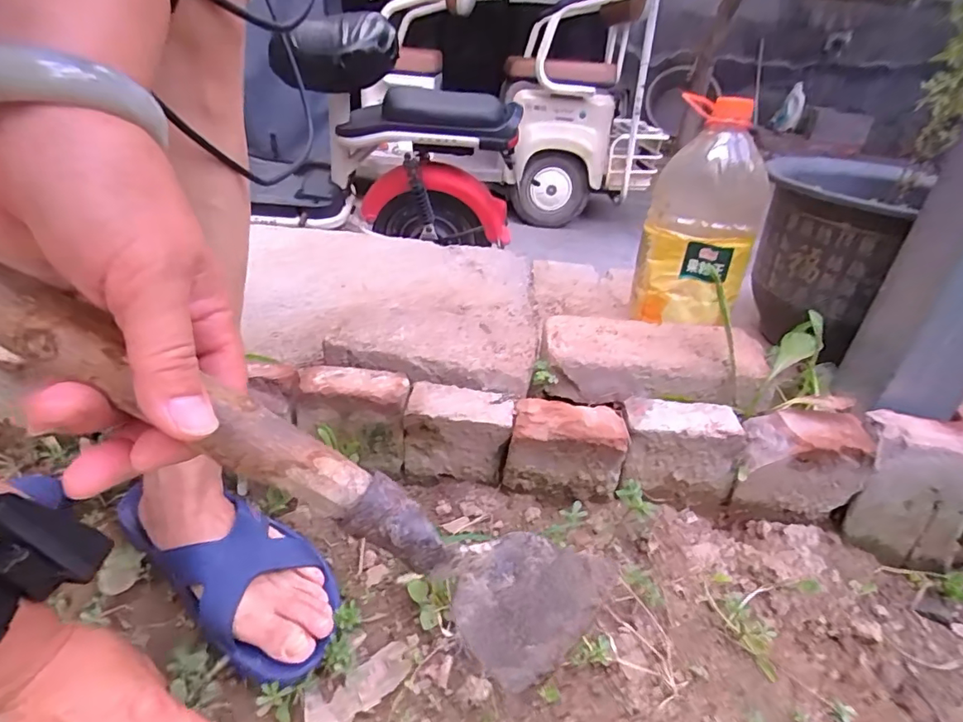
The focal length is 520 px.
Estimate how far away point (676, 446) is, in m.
0.509
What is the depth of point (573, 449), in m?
0.511
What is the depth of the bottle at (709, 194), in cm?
62.4
